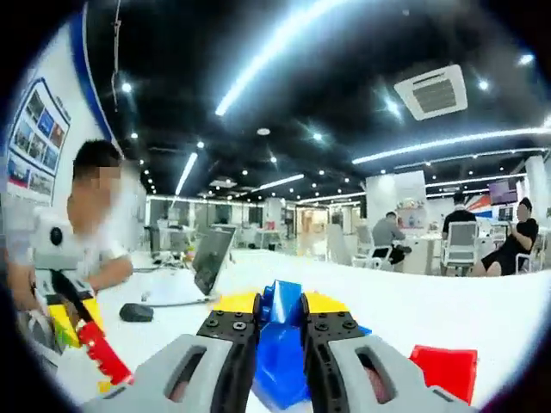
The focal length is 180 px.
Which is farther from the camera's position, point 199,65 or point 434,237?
point 434,237

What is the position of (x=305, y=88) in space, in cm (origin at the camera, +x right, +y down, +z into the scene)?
(33.5, -157.0, 199.4)

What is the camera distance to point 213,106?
2319 mm

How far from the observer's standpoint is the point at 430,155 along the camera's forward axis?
122.70 inches

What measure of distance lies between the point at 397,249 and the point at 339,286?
2.268 metres

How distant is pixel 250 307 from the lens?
0.282 feet

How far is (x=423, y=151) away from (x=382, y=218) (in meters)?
2.247

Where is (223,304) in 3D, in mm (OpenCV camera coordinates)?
(-30, 52, 85)

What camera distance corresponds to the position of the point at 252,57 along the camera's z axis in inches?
58.23

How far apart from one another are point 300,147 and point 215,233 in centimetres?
331.5

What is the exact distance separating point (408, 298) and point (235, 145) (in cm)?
381.3

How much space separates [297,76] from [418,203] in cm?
320.8

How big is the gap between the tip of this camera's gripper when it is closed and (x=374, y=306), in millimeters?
479

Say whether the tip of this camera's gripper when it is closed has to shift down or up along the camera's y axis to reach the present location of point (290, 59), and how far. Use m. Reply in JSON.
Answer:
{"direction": "up", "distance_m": 1.708}

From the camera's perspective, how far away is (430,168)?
3.596 metres

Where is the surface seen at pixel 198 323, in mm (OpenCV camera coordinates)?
(-200, 284, 349)

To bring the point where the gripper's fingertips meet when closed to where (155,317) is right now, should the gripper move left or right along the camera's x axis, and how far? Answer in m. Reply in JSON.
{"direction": "left", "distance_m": 0.328}

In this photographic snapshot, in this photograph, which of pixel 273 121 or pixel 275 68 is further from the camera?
pixel 273 121

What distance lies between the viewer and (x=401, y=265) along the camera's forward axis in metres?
2.320

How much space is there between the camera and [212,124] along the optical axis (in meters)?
2.792

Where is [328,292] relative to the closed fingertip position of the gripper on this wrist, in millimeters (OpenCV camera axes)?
(167, 256, 468)

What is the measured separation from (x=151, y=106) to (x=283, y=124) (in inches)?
90.28

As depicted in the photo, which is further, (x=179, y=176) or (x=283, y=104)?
(x=179, y=176)

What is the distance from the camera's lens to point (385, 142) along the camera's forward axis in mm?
2990

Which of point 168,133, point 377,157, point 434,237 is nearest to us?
point 434,237

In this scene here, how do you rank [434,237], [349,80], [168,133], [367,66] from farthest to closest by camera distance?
[168,133] → [434,237] → [349,80] → [367,66]

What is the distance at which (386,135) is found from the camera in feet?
9.013
